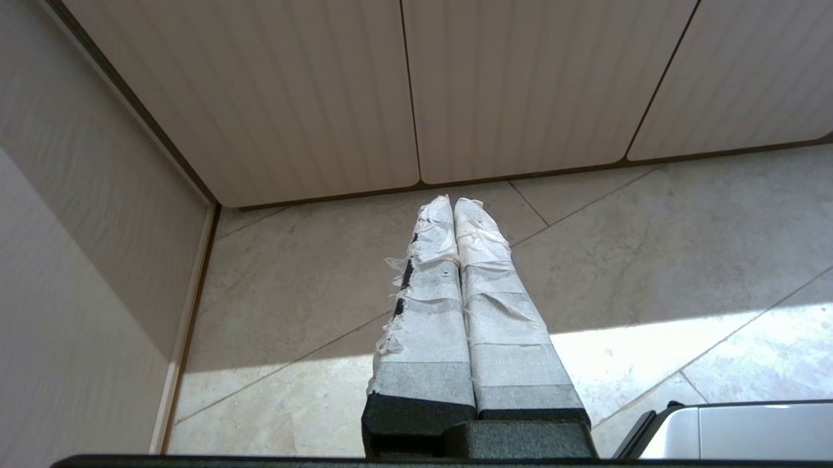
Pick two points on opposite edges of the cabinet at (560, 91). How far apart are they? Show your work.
True size ≈ 42.0 cm
Edges: (412, 91), (653, 91)
Size in the image = 653 − 412 = 241 px
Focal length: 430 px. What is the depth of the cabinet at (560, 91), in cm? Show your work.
Depth = focal length × true size / size in the image = 430 × 42.0 / 241 = 74.9 cm
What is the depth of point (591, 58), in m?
0.659
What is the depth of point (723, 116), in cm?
79.3
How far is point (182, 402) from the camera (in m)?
0.725
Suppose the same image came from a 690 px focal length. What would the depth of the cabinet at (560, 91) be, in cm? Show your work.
Depth = focal length × true size / size in the image = 690 × 42.0 / 241 = 120.2 cm
